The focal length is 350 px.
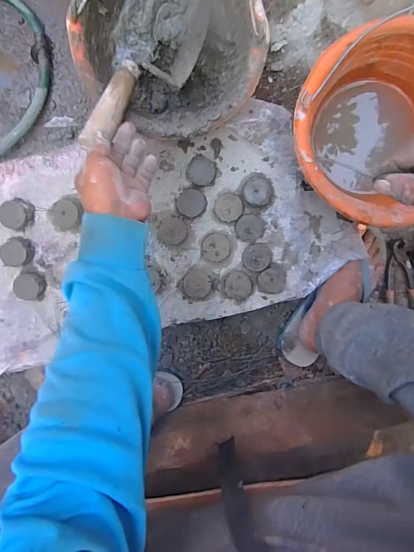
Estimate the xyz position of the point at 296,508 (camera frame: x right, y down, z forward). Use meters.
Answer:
(0.094, 0.237, 0.386)

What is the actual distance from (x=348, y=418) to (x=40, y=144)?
2.248 feet

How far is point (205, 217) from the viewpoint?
0.551 metres

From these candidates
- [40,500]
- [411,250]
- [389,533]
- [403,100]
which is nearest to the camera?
[40,500]

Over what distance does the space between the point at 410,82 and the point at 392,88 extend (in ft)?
0.084

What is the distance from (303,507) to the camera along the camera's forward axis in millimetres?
380

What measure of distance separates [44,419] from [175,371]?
0.395 m

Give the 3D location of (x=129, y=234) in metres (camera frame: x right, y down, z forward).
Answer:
(-0.074, -0.043, 0.341)

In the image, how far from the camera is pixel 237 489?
0.418 m

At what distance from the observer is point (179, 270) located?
1.884ft

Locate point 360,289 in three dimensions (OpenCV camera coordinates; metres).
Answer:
(0.261, 0.020, 0.583)

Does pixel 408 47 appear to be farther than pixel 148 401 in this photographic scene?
Yes

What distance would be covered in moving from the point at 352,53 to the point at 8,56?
1.805ft

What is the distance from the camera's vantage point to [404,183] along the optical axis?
25.0cm

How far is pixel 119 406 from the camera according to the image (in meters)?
0.314

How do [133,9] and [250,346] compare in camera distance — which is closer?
[133,9]

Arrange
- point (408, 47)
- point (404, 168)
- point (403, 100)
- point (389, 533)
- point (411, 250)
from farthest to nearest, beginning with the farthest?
point (411, 250), point (403, 100), point (408, 47), point (389, 533), point (404, 168)

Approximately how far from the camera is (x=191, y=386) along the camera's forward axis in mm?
696

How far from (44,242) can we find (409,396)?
54.9 cm

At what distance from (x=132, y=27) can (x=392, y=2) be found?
432 millimetres

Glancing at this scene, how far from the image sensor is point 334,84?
469 millimetres

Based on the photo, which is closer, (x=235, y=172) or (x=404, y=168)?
(x=404, y=168)

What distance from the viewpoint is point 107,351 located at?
0.317 meters
